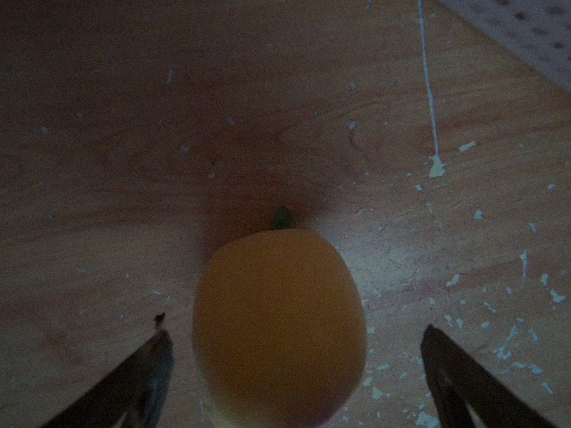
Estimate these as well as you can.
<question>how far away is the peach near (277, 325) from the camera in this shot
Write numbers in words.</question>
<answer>Eight centimetres</answer>
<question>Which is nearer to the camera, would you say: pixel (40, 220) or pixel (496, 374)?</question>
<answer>Pixel (40, 220)</answer>
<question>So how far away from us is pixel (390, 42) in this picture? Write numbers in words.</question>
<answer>Twelve centimetres</answer>
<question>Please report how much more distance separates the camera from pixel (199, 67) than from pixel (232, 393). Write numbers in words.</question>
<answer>Four centimetres</answer>
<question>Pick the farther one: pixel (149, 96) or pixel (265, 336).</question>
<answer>Pixel (149, 96)</answer>
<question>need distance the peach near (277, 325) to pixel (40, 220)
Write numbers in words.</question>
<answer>Thirteen centimetres</answer>
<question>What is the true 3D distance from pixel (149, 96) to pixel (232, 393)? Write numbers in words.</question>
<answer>Twelve centimetres</answer>
